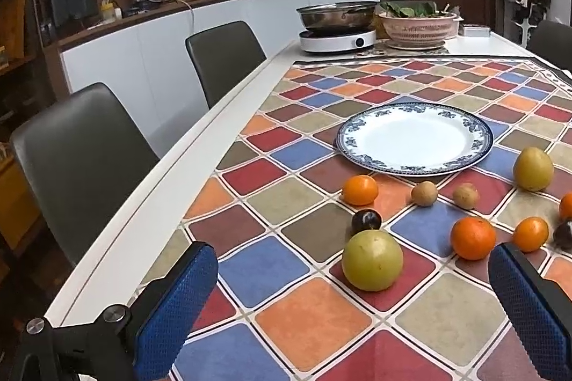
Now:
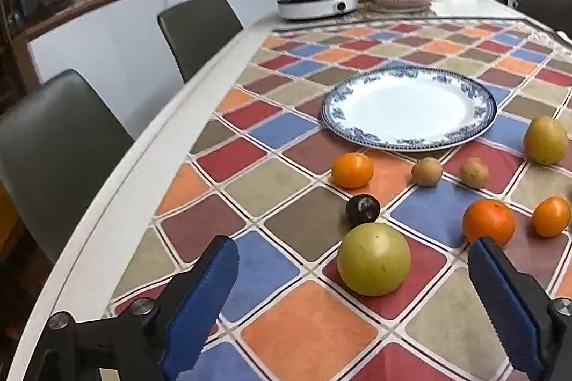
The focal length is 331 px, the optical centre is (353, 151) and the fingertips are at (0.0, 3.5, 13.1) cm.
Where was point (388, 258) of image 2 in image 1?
[384, 259]
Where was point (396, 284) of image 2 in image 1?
[389, 281]
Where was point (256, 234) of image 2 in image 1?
[273, 238]
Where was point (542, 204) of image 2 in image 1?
[522, 223]
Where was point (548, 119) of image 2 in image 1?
[536, 151]
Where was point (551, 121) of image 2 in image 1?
[539, 153]
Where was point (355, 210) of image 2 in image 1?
[360, 222]
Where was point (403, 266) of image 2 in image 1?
[396, 267]
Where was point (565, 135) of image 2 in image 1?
[551, 165]
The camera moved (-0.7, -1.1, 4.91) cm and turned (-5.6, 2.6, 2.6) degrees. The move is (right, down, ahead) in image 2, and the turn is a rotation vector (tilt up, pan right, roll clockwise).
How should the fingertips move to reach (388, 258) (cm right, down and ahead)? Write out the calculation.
Same point in image 1: (384, 259)
Lens distortion: small
With the camera's turn undone = (384, 259) rotated by (5.6, -2.6, -2.6) degrees = (372, 223)
Parallax in y = 223 - 258 = -35 px
Pixels from centre = 223 - 151 = 72 px
Depth = (focal length × move down - pixels from centre × move ahead) / parallax = (331 × (-1.1) - 72 × 4.91) / (-35) = (-364.1 - 353.52) / (-35) = -717.62 / (-35) = 20.5 cm
Right of the camera ≈ 2.3 cm
Down from the camera ≈ 6.9 cm
Offset = (right, down, depth) - fingertips = (2.3, 6.9, 20.5) - (0.0, 3.5, 13.1) = (2.3, 3.4, 7.4) cm
Would the fingertips close on that exact spot? no
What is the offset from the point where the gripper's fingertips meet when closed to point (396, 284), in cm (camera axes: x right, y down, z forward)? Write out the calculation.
Same point in image 1: (389, 281)
Lens distortion: small
With the camera's turn undone = (389, 281) rotated by (5.6, -2.6, -2.6) degrees = (378, 243)
Parallax in y = 243 - 284 = -41 px
Pixels from centre = 243 - 151 = 92 px
Depth = (focal length × move down - pixels from centre × move ahead) / parallax = (331 × (-1.1) - 92 × 4.91) / (-41) = (-364.1 - 451.72) / (-41) = -815.82 / (-41) = 19.9 cm
Right of the camera ≈ 2.8 cm
Down from the camera ≈ 8.5 cm
Offset = (right, down, depth) - fingertips = (2.8, 8.5, 19.9) - (0.0, 3.5, 13.1) = (2.8, 5.0, 6.8) cm
Would the fingertips close on that exact spot? no
